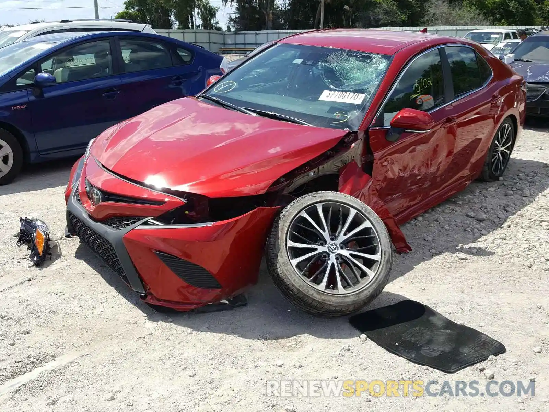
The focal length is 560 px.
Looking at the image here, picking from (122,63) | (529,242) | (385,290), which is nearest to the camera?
(385,290)

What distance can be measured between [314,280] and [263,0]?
174 feet

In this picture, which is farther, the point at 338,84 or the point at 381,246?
the point at 338,84

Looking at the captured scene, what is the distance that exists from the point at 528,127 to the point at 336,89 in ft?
22.8

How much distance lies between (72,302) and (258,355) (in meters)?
1.30

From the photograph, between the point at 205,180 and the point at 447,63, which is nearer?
the point at 205,180

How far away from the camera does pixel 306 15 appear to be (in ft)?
173

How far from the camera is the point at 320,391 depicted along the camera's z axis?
282 cm

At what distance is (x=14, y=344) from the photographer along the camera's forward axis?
311 centimetres

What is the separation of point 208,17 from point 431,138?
2320 inches

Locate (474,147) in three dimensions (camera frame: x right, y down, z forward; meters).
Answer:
(1.88, -0.55, 5.28)

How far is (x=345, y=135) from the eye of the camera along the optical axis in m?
3.80

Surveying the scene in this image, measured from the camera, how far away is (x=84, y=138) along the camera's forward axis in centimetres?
650

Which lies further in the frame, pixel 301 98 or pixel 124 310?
pixel 301 98

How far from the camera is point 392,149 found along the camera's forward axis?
13.5 ft

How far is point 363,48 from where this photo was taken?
174 inches

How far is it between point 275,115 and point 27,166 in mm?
4059

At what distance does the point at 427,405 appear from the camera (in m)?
2.74

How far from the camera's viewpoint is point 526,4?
45.5m

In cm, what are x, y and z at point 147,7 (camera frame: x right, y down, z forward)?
(-1348, -2106, 5972)

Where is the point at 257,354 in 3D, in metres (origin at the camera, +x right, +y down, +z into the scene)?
(-0.10, 0.82, 3.09)

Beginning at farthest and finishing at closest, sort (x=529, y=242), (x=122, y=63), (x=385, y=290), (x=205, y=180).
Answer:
(x=122, y=63), (x=529, y=242), (x=385, y=290), (x=205, y=180)

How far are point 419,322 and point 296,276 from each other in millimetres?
843
